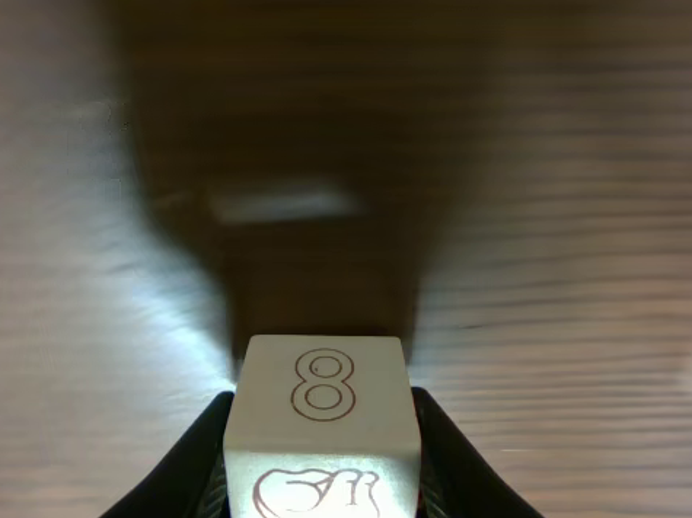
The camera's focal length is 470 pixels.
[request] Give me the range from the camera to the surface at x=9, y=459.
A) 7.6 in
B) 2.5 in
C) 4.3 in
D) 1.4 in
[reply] C
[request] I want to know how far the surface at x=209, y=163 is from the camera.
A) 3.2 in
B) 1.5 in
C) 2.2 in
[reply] A
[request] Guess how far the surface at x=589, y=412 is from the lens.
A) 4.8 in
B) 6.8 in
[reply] A
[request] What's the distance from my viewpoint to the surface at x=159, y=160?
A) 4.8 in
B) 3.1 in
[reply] B
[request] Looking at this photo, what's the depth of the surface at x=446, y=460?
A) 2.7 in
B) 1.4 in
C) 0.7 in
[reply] A
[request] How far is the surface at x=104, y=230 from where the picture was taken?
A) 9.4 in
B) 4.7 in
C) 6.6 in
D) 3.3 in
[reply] D
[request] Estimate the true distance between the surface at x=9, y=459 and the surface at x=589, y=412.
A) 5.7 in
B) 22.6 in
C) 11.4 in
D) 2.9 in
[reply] A
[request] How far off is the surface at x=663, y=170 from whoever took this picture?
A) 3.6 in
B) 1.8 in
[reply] A
